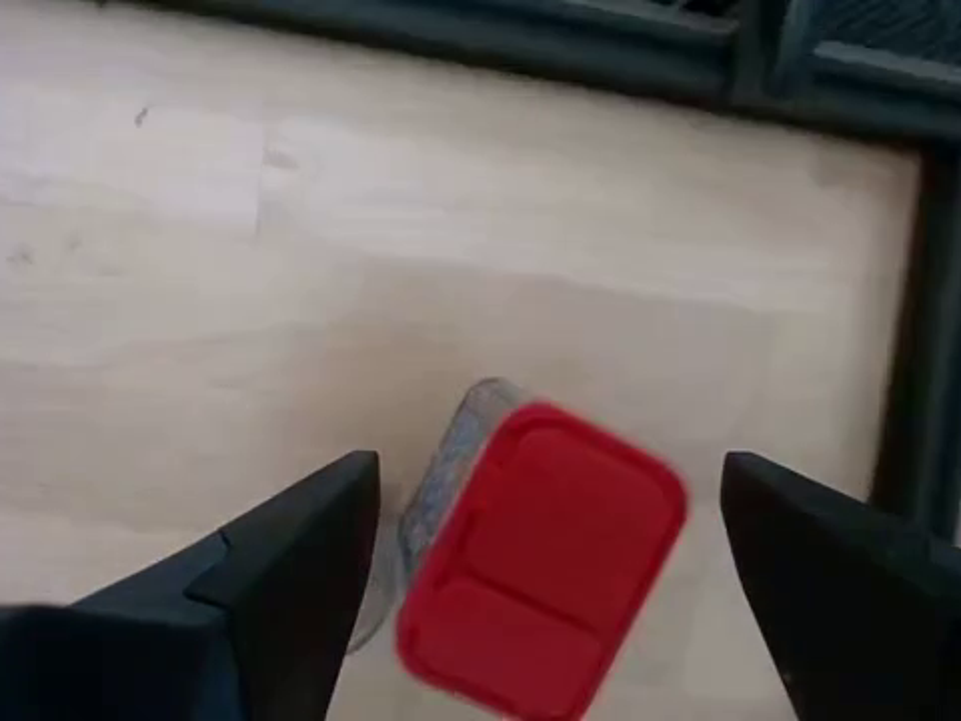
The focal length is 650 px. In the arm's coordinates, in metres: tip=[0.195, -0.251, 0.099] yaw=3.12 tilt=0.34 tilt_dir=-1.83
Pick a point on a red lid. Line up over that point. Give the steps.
Red lid: pixel (559, 531)
Where the gripper would land: (531, 449)
Error right in the image ≈ 0.006 m
Error up in the image ≈ -0.018 m
Image right, in the arm's axes = (cos(yaw), sin(yaw)) = (cos(3.12), sin(3.12)) = (-1.000, 0.022)
Image up, in the arm's axes = (-sin(yaw), cos(yaw)) = (-0.022, -1.000)
Move = error right × image right + error up × image up = 0.006 × (-1.000, 0.022) + (-0.018) × (-0.022, -1.000) = (-0.006, 0.018) m
Target = tip + move = (0.195, -0.251) + (-0.006, 0.018) = (0.189, -0.233) m
Distance to move = √((-0.006)² + 0.018²) = 0.019 m
Lined up already (within 0.02 m)? 0.019 < 0.02, so yes
